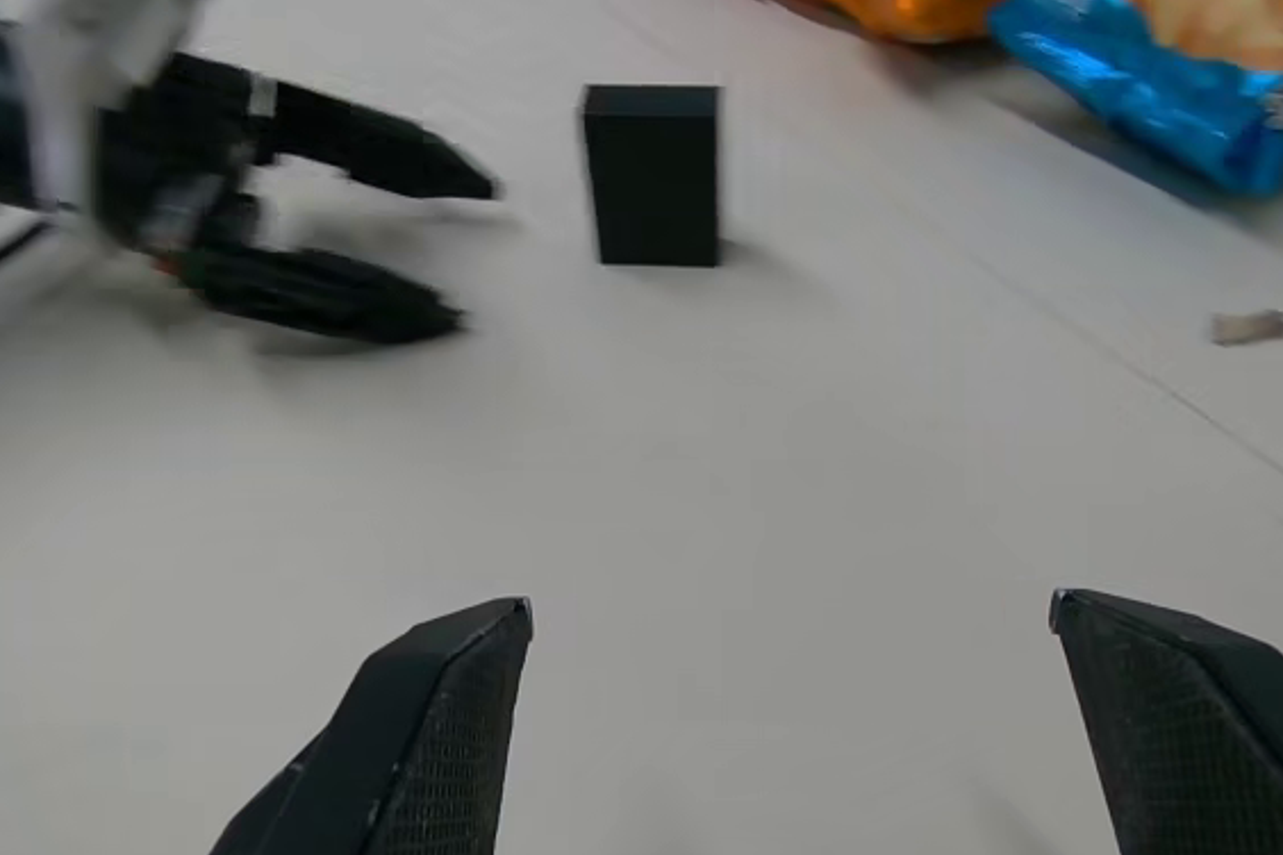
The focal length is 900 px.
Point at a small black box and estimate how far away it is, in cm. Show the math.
Location: (651, 135)
Opposite edges: (591, 177), (718, 175)
Size in pixels = sqrt((718 - 591)^2 + (177 - 175)^2) = 127 px
True size: about 4.1 cm
Depth = focal length * true size / size in pixels = 900 * 4.1 / 127 = 29.1 cm
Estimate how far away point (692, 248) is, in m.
0.316
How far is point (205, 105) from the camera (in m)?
0.258
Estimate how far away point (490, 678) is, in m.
0.087
